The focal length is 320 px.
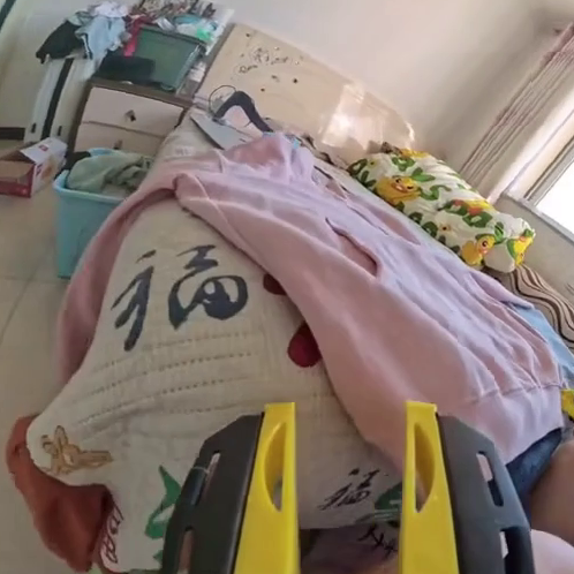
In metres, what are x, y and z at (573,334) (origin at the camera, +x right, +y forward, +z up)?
(1.695, 1.452, -0.156)

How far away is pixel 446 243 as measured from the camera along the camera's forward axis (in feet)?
6.050

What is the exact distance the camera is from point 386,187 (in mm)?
2173

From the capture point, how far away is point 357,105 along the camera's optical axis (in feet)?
9.241

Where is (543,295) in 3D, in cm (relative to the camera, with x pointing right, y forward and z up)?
(164.2, 171.8, 6.0)

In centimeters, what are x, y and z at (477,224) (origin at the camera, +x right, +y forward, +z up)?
(114.9, 183.5, 46.2)

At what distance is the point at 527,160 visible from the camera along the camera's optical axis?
237.5cm

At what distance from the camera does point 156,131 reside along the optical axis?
1965mm

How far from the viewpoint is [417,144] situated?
10.342ft

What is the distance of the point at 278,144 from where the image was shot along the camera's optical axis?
679mm

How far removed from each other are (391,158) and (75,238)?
2.070 metres

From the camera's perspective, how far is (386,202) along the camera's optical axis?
6.978 feet

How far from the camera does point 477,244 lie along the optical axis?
5.787 ft
